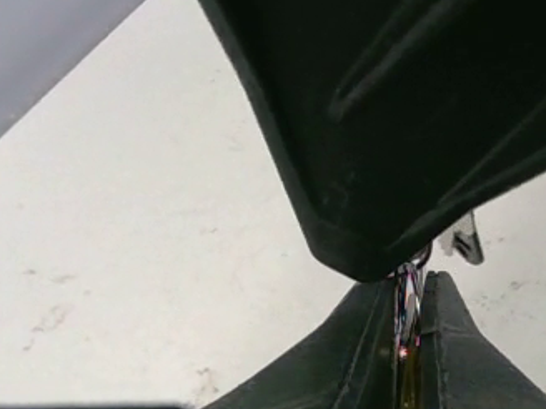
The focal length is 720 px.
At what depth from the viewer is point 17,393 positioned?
489 millimetres

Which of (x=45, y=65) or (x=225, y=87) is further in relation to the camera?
(x=45, y=65)

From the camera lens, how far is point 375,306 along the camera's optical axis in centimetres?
11.8

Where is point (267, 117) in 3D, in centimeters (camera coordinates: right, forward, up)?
(0.0, 9.5, 1.1)

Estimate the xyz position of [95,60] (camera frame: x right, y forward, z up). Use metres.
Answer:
(-0.161, 0.733, 0.136)

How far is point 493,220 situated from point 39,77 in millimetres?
501

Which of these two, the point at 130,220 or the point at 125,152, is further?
the point at 125,152

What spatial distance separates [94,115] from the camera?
26.34 inches

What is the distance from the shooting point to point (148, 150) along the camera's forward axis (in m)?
0.60

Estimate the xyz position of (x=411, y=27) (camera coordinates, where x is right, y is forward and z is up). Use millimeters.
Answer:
(15, 77, 19)

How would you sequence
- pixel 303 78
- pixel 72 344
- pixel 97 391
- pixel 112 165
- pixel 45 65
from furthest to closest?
pixel 45 65
pixel 112 165
pixel 72 344
pixel 97 391
pixel 303 78

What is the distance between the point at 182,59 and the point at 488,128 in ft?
2.02

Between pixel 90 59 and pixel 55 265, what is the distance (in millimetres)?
257

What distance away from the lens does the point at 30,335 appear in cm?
51.8

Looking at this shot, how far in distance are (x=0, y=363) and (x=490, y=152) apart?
47.8 cm

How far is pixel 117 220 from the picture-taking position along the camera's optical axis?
56.4cm

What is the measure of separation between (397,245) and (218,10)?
0.146ft

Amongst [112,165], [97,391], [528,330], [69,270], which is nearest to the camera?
[528,330]

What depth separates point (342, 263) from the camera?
0.370ft

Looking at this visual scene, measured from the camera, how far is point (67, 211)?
592 millimetres

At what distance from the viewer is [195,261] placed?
0.50 m

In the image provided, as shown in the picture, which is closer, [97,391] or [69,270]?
[97,391]

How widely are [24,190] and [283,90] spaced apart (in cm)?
57.4
